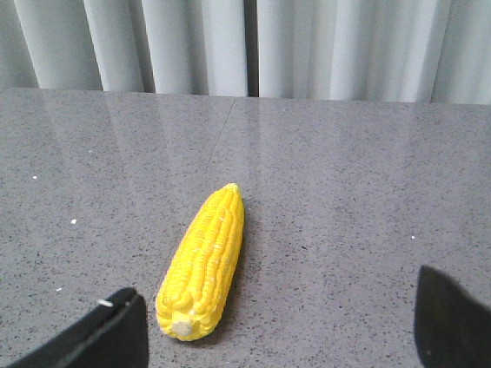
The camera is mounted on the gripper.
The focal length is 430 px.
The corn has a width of 0.048 m.
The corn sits 0.316 m from the camera.
